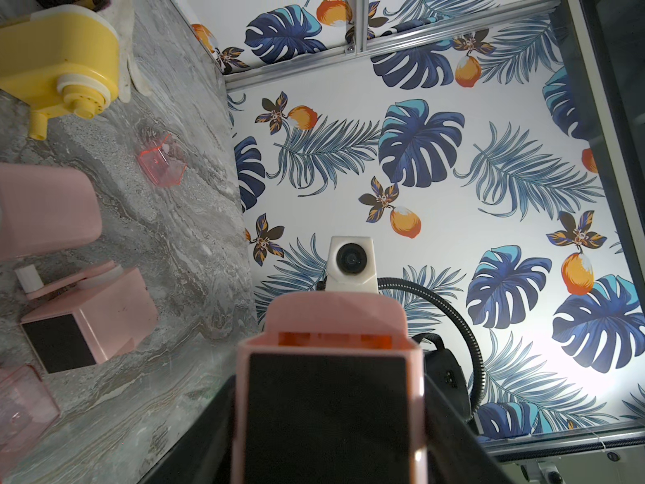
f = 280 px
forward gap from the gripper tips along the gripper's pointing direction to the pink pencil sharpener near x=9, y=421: 4.7 centimeters
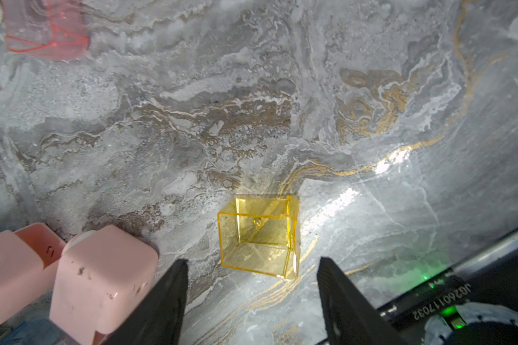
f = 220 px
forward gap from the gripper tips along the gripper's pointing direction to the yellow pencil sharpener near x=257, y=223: 8.1 centimeters
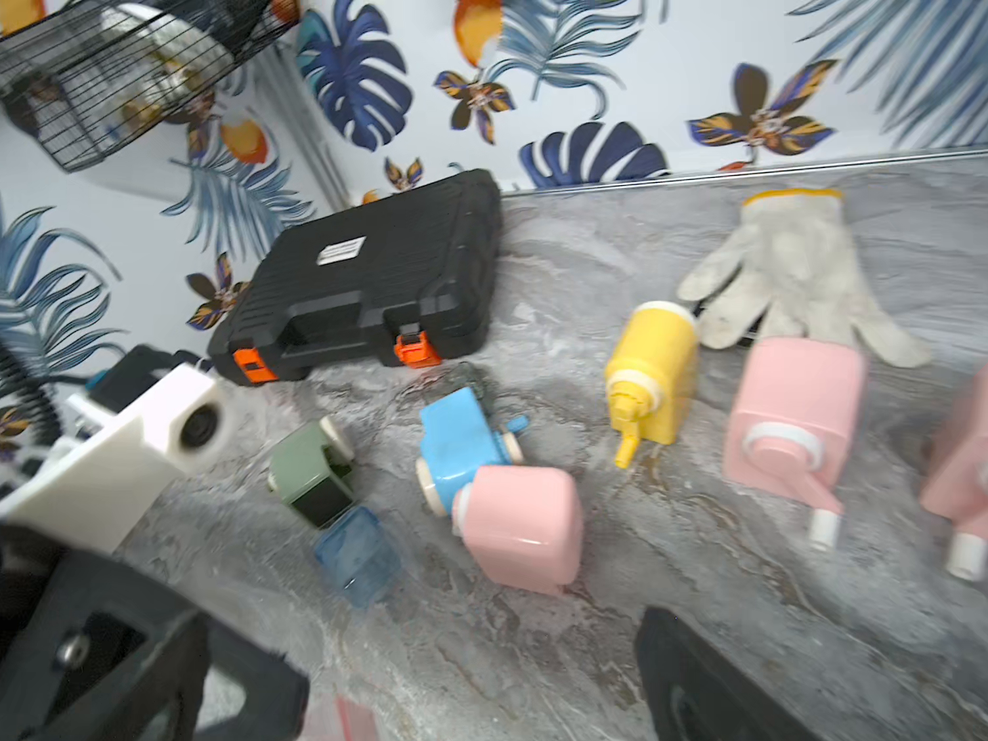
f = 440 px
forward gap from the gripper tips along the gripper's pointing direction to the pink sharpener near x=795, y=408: 15.4 centimeters
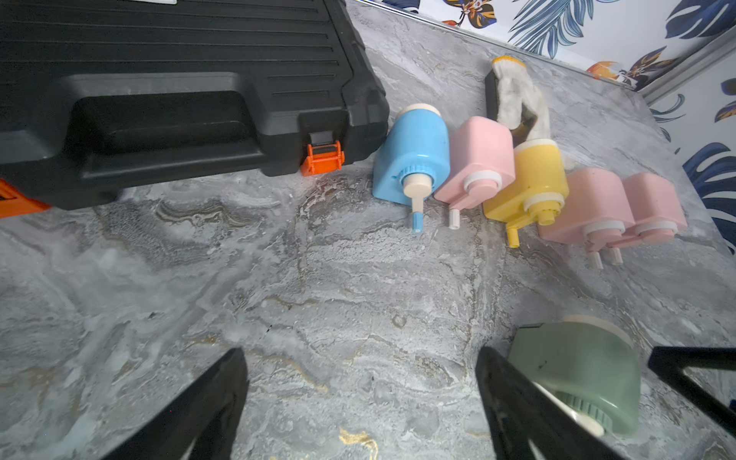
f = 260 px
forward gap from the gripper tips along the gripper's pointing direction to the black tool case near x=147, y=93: 14.1 centimeters
